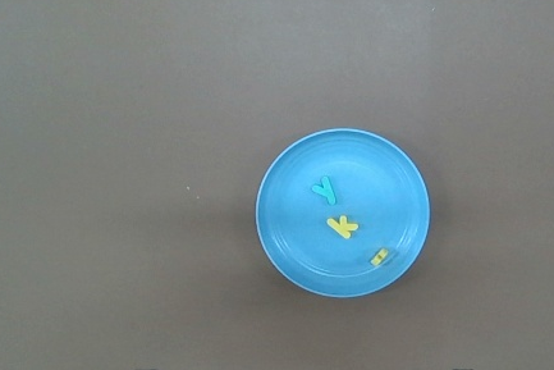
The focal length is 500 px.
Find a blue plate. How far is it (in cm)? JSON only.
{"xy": [343, 208], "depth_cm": 58.3}
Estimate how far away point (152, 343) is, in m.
0.615
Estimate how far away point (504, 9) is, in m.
0.550
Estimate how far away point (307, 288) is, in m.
0.578
